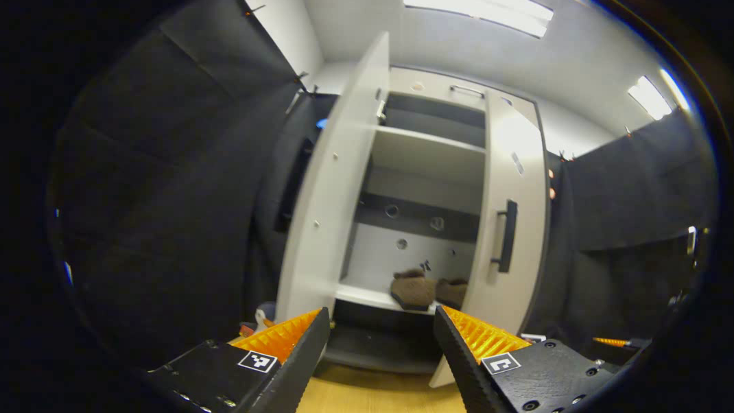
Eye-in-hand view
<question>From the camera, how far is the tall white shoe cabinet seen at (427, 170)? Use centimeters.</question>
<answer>That's 67.1 cm.</answer>
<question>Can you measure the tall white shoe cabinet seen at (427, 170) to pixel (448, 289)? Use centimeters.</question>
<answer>It's about 41.5 cm.</answer>
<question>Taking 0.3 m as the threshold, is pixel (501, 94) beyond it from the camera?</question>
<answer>yep</answer>
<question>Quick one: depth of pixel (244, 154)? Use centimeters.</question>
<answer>Somewhere near 88.0 cm.</answer>
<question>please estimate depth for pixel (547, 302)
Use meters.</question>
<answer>It's roughly 0.764 m from the lens.</answer>
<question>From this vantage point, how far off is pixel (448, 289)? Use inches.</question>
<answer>Roughly 17.4 in.</answer>
